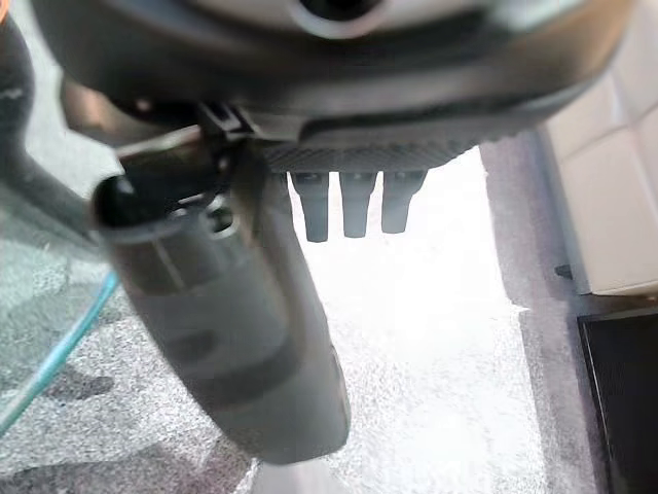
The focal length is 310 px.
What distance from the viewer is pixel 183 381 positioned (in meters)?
0.07

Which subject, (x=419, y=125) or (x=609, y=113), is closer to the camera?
(x=419, y=125)

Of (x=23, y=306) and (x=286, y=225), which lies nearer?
(x=286, y=225)

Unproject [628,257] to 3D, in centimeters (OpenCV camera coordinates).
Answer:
(48.3, 0.0, 49.1)

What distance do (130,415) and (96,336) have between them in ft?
0.38

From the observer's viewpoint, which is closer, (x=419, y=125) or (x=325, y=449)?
(x=419, y=125)

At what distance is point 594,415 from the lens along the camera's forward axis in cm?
56.0

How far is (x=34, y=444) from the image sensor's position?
36.0 cm

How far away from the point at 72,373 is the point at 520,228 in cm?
83.3

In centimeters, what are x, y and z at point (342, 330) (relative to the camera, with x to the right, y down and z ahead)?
(2.3, 11.7, 49.1)

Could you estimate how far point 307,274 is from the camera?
77 millimetres

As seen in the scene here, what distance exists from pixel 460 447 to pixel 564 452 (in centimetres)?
20.7

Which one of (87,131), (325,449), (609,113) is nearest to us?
(87,131)

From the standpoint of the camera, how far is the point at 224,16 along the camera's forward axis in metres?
0.04

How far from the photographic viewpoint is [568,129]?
59.7 centimetres

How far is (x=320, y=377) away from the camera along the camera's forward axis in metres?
0.08

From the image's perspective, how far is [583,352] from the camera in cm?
59.8

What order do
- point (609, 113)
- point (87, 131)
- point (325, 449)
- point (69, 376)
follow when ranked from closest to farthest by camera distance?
point (87, 131), point (325, 449), point (69, 376), point (609, 113)

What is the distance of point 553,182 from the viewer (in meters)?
0.63

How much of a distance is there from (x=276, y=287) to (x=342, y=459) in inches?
18.18

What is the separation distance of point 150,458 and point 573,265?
756 mm

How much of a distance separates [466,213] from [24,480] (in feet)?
2.61

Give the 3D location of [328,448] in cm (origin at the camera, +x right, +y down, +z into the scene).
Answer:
(0.0, 6.0, 9.7)
